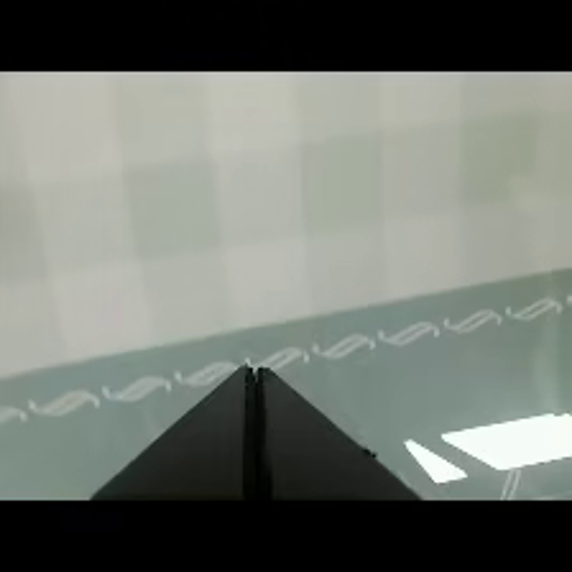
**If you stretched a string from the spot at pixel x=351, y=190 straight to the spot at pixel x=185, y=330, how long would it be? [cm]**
approx. 10.3 centimeters

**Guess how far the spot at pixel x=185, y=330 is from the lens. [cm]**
approx. 29.5 centimeters

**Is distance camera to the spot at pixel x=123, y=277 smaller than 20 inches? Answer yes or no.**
yes

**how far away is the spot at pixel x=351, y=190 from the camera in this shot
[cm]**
approx. 28.7 centimeters

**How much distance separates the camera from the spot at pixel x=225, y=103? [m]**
approx. 0.263 meters

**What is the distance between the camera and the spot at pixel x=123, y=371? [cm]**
approx. 29.5 centimeters

